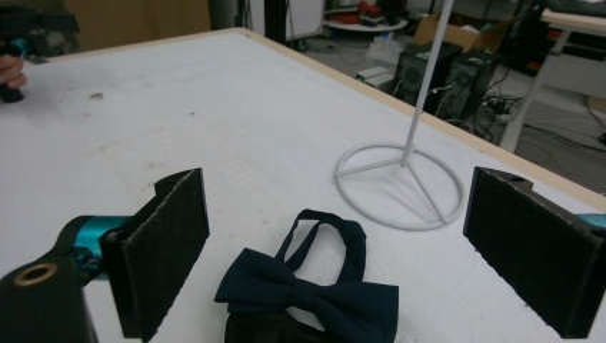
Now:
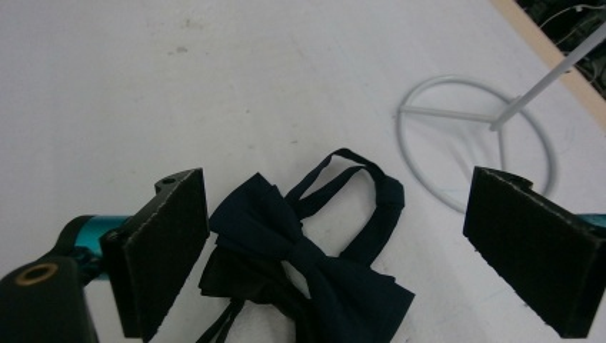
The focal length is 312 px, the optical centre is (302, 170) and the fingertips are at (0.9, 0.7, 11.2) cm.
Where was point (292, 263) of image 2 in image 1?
[297, 305]
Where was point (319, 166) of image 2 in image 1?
[290, 232]
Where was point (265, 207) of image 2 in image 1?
[260, 270]
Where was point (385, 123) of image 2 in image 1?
[328, 189]
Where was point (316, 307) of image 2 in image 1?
[331, 332]
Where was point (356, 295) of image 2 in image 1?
[357, 305]
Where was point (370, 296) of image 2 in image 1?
[369, 303]
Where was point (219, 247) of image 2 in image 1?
[232, 315]
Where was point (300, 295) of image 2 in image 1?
[313, 329]
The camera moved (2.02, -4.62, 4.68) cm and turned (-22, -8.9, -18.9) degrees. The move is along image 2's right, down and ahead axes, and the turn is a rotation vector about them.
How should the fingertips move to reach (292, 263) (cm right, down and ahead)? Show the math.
In image 1: (297, 305)
Lens distortion: small
With the camera's turn undone = (297, 305) rotated by (22, 8.9, 18.9) degrees = (323, 179)
Parallax in y = 179 − 263 = -84 px
Pixels from centre = 179 − 170 = 9 px
Depth = (focal length × move down − pixels from centre × move ahead) / parallax = (312 × (-4.62) − 9 × 4.68) / (-84) = (-1441.44 − 42.12) / (-84) = -1483.56 / (-84) = 17.7 cm
Right of the camera = (x − centre x) × depth / focal length = (292 − 302) × 17.7 / 312 = -0.6 cm
Down from the camera = (y − centre y) × depth / focal length = (263 − 170) × 17.7 / 312 = 5.3 cm
From the fingertips = (right, down, depth) − fingertips = (-0.6, 5.3, 17.7) − (0.9, 0.7, 11.2) = (-1.5, 4.6, 6.5) cm
Would the fingertips close on that exact spot? no
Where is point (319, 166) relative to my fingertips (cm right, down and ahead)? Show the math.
In image 1: (290, 232)
Lens distortion: small
With the camera's turn undone = (290, 232) rotated by (22, 8.9, 18.9) degrees = (339, 113)
Parallax in y = 113 − 166 = -53 px
Pixels from centre = 113 − 170 = -57 px
Depth = (focal length × move down − pixels from centre × move ahead) / parallax = (312 × (-4.62) − (-57) × 4.68) / (-53) = (-1441.44 − (-266.76)) / (-53) = -1174.68 / (-53) = 22.2 cm
Right of the camera = (x − centre x) × depth / focal length = (319 − 302) × 22.2 / 312 = 1.2 cm
Down from the camera = (y − centre y) × depth / focal length = (166 − 170) × 22.2 / 312 = -0.3 cm
From the fingertips = (right, down, depth) − fingertips = (1.2, -0.3, 22.2) − (0.9, 0.7, 11.2) = (0.3, -1.0, 11.0) cm
Would the fingertips close on that exact spot? no
